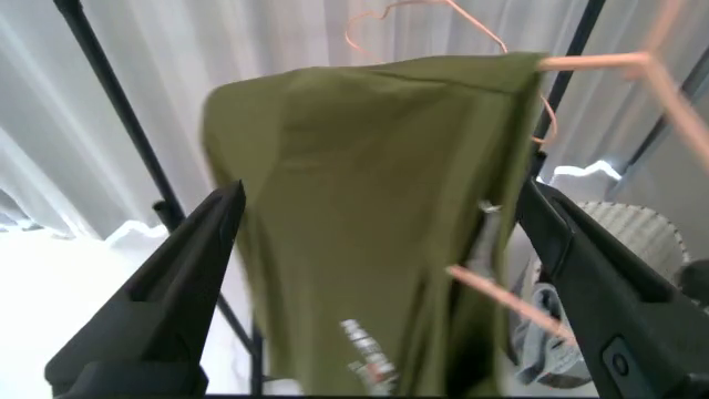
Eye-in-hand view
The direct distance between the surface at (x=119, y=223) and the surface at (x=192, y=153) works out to 0.50 m.
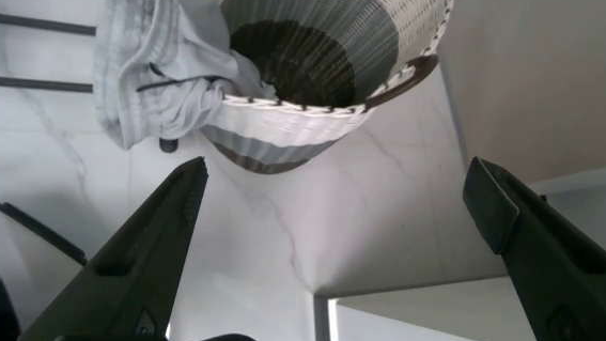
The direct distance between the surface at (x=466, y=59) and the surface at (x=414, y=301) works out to 0.82 m.
